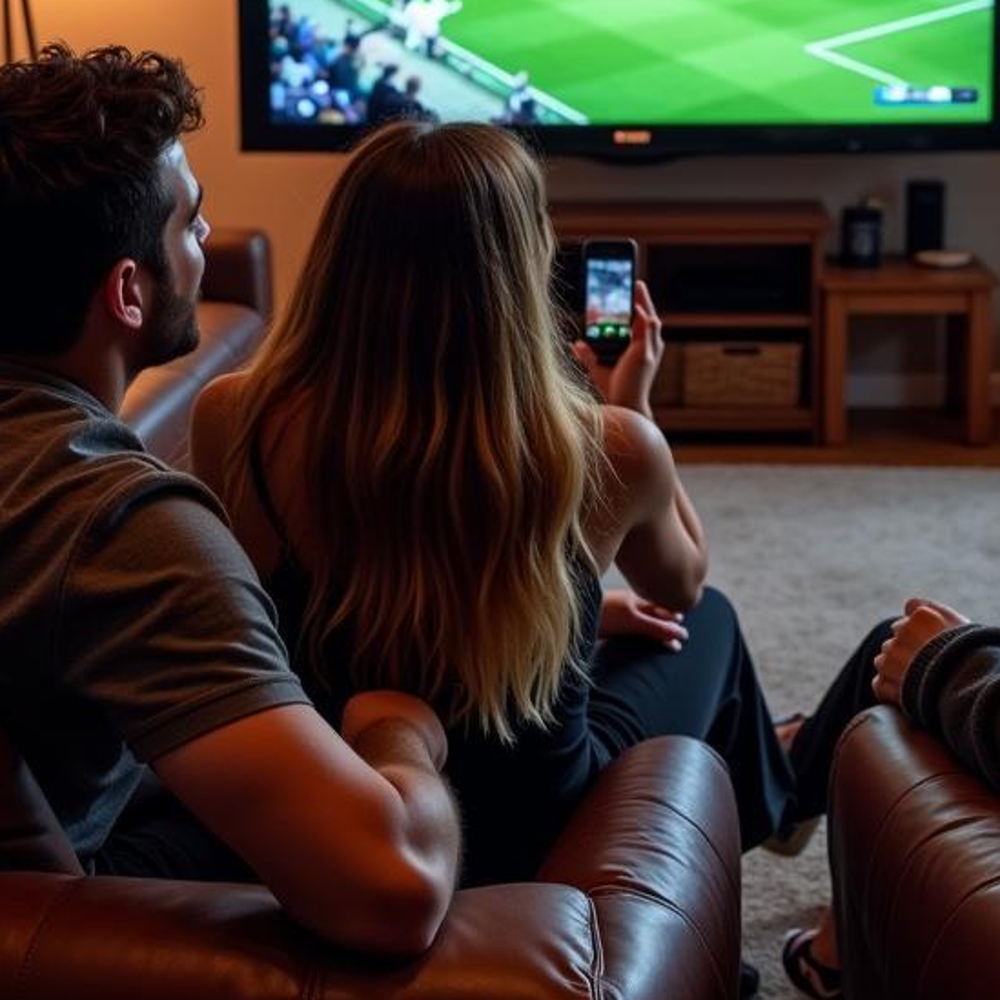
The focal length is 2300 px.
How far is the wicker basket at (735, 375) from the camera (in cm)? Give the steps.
Opposite edges: (681, 375), (803, 375)
Real size ≈ 28.8 cm
Size in pixels = 803 − 681 = 122 px
Distance from the camera = focal length × real size ÷ size in pixels = 2300 × 28.8 ÷ 122 = 543.0 cm
